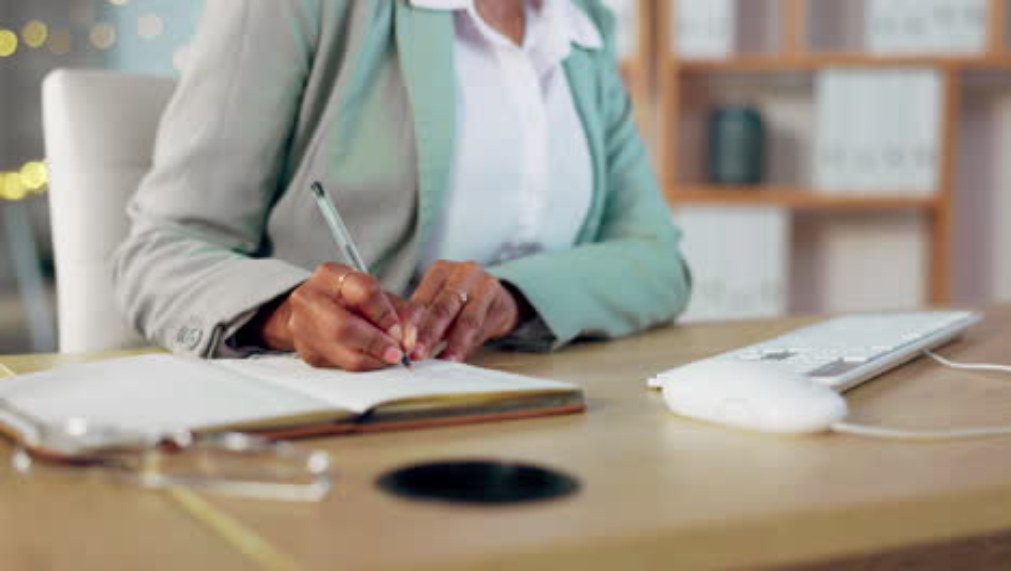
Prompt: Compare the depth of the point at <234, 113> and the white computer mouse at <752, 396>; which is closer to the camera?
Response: The white computer mouse at <752, 396>.

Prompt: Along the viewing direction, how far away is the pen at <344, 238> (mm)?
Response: 1084 millimeters.

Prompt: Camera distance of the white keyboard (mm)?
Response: 1092 millimeters.

